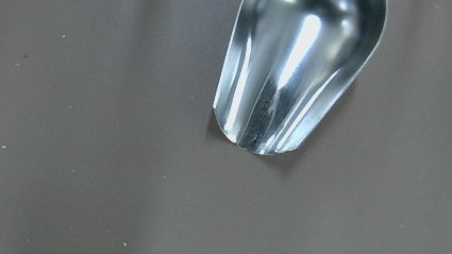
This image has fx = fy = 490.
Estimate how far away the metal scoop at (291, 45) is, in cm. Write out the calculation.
Actual size: about 9.2 cm
Endpoints: (234, 26), (360, 68)
Size in pixels = sqrt((360 - 234)^2 + (68 - 26)^2) = 133 px
Distance from the camera = focal length * actual size / size in pixels = 490 * 9.2 / 133 = 33.9 cm
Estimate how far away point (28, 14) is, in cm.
37.9
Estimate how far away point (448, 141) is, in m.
0.370
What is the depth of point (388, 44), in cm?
37.4
